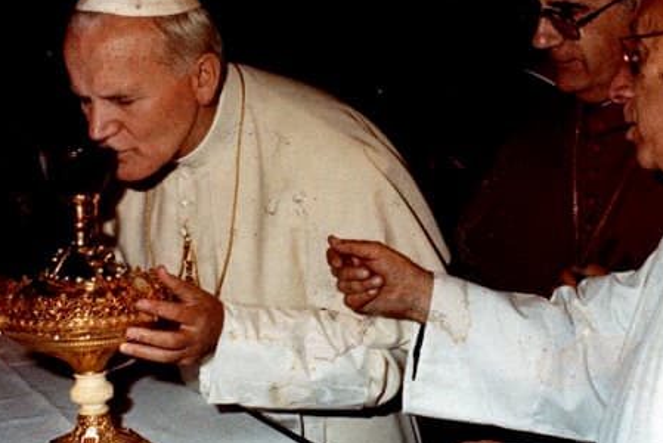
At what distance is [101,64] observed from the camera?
8.68 ft

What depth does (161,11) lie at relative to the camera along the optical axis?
2.76 meters

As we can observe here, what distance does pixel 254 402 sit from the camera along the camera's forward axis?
8.43 feet

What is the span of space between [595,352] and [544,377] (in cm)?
14

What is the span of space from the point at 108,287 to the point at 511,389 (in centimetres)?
101

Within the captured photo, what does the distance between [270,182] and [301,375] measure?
2.34 ft

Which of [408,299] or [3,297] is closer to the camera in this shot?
[3,297]

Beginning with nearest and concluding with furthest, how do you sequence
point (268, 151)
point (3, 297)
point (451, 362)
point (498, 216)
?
point (3, 297) → point (451, 362) → point (268, 151) → point (498, 216)

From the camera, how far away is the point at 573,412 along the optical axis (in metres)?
2.47

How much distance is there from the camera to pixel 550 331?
252 cm

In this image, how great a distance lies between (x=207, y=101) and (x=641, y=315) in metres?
1.34

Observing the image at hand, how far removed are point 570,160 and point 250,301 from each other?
4.25 ft

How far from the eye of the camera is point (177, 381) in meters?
2.90

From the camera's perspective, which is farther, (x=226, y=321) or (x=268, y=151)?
(x=268, y=151)

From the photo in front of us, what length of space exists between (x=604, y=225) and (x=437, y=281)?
106 cm

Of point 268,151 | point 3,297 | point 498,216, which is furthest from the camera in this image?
point 498,216

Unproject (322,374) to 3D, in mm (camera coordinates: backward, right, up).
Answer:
(-2624, -22, -385)

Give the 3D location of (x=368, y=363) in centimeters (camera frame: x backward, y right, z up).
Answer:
(-269, 10, -37)

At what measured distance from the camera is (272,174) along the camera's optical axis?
3.10 m

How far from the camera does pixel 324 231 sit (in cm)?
298

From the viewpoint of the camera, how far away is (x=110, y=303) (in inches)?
82.3

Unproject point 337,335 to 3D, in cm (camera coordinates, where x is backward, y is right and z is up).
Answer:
(-269, 2, -30)

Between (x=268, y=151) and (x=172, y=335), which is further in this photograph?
(x=268, y=151)
